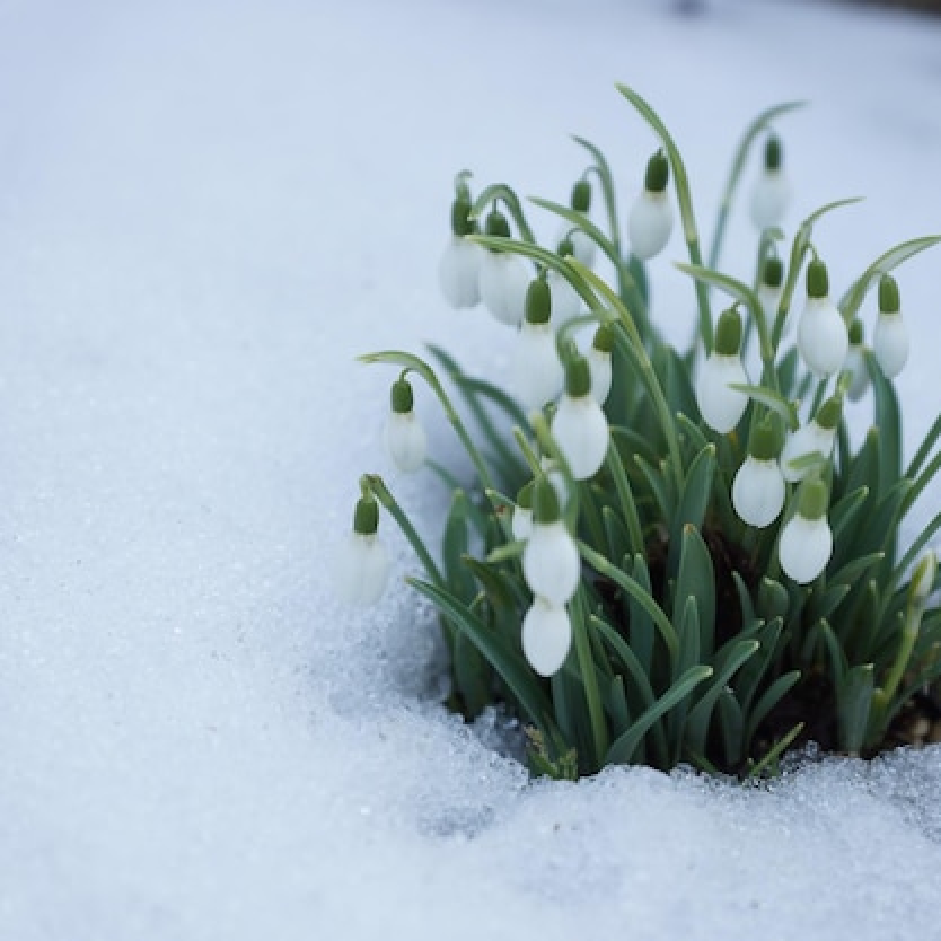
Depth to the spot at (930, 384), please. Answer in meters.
0.642 meters
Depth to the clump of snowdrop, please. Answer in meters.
0.497 meters
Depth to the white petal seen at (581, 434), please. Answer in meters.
0.439 meters
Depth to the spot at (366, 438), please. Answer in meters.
0.583 meters
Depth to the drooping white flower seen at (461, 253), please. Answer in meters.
0.507 meters
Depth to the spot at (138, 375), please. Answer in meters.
0.584 meters
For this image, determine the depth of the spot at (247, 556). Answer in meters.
0.539 meters
